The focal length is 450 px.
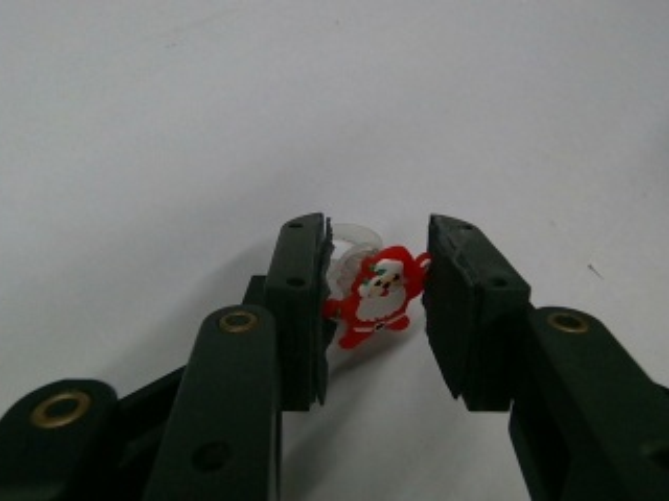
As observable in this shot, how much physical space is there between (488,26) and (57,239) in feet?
0.535

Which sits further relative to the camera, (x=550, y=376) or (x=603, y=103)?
(x=603, y=103)

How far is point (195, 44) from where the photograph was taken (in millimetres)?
135

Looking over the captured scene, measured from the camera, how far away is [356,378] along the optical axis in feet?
0.337

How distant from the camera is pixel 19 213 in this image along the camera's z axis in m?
0.102

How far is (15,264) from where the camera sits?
0.097 metres

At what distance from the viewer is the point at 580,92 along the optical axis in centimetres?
16.7

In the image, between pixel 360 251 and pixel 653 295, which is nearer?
pixel 360 251

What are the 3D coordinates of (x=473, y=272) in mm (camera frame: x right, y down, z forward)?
(24, 4, 79)

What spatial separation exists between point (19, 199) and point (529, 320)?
110 millimetres

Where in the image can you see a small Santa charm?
[377,299]

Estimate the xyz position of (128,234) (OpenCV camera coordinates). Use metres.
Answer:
(-0.047, -0.004, 0.105)

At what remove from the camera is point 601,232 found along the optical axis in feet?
0.454

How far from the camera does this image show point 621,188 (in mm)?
149

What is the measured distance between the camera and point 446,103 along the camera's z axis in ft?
0.484

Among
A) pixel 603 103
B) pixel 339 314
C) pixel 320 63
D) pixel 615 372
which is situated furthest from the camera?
pixel 603 103

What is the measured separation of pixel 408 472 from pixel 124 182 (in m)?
0.094

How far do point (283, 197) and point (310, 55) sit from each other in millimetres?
54
